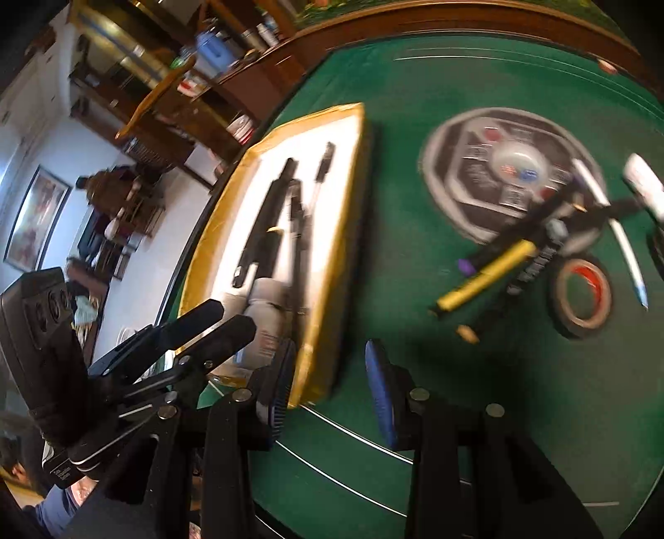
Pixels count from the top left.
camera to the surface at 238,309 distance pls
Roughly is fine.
9 inches
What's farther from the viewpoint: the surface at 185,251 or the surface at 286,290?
The surface at 185,251
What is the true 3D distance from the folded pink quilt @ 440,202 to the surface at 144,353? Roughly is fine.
Folded pink quilt not visible
